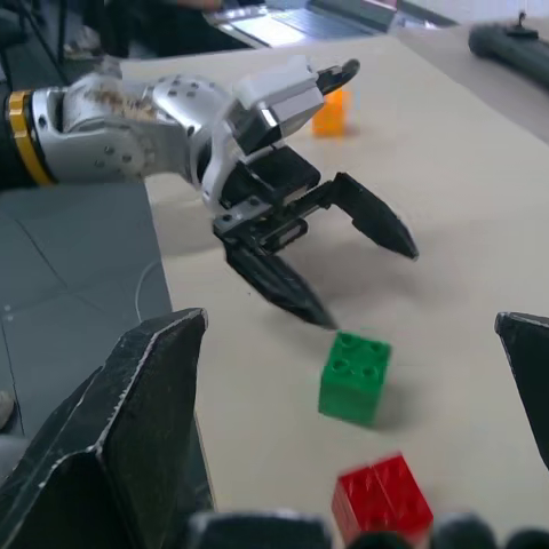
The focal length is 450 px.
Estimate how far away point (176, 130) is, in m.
0.29
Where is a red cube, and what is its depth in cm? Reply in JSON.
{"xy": [378, 498], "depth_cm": 18.8}
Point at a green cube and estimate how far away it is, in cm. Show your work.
Location: (352, 378)
Opposite edges: (342, 419), (363, 338)
Size in the image = √((363 - 342)² + (419 - 338)²) = 84 px
Physical size ≈ 4.4 cm
Depth = focal length × physical size / size in the image = 450 × 4.4 / 84 = 23.6 cm
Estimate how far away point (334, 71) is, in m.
0.27
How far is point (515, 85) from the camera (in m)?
0.57
